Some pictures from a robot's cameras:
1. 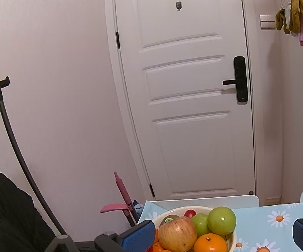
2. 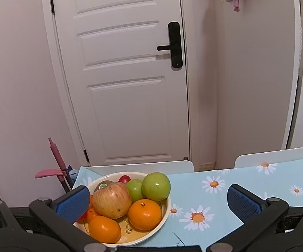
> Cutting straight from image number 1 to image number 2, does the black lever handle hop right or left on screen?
Left.
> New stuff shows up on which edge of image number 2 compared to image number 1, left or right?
Right.
